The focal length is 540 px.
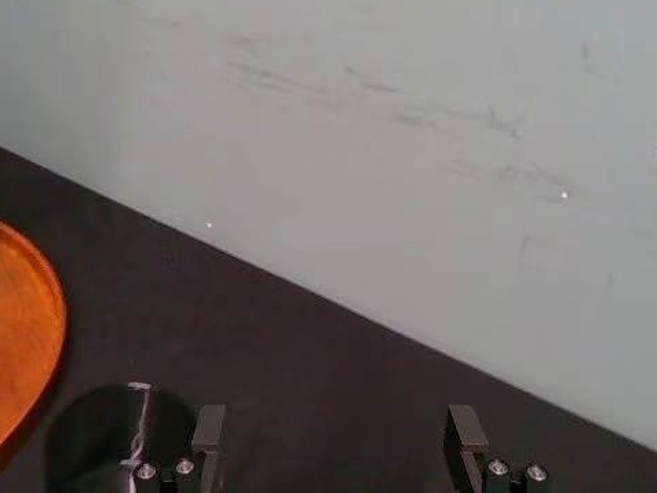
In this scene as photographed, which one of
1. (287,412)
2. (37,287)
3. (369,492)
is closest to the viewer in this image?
(369,492)

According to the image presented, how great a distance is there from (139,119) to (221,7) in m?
0.127

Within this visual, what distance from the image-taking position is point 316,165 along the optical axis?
1.411 ft

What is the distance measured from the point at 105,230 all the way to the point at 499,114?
336 millimetres

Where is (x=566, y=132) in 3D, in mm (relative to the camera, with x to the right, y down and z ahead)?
(155, -74, 357)

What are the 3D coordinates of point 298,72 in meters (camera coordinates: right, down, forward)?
(-0.023, -0.130, 0.407)

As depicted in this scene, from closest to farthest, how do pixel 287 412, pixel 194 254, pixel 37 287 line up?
pixel 287 412 → pixel 37 287 → pixel 194 254

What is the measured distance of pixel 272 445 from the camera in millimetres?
320

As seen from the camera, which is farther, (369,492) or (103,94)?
(103,94)

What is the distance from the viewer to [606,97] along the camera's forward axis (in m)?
0.342

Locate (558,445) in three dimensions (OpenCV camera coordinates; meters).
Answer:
(0.162, 0.141, 0.380)

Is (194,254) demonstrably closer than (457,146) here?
No

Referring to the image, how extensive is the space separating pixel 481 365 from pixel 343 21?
0.937 ft

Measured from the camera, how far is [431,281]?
43.1 cm

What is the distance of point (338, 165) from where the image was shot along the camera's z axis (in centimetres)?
42.3

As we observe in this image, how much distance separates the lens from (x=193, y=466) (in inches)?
5.89

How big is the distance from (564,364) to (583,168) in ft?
0.501

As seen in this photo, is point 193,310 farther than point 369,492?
Yes

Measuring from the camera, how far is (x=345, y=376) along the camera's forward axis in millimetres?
387

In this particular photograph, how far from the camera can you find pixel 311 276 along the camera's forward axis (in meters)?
0.468

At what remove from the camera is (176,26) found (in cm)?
43.0

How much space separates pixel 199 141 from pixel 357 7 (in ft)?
0.567
